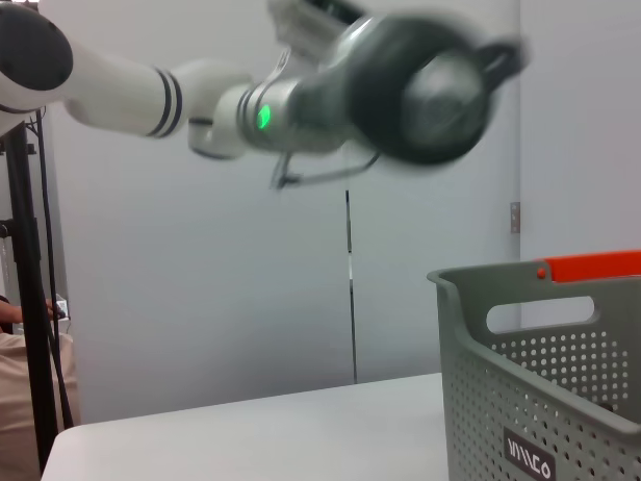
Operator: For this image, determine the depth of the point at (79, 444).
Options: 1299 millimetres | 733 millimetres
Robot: 733 millimetres
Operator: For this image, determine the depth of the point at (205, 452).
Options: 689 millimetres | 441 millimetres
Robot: 689 millimetres
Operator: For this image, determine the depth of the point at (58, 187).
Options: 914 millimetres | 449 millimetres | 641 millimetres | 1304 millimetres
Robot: 914 millimetres
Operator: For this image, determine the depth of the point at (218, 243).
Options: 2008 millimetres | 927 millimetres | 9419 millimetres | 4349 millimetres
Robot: 927 millimetres
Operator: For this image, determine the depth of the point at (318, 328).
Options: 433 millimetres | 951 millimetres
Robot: 951 millimetres
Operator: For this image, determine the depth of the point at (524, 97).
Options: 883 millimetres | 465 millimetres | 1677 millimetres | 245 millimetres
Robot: 883 millimetres
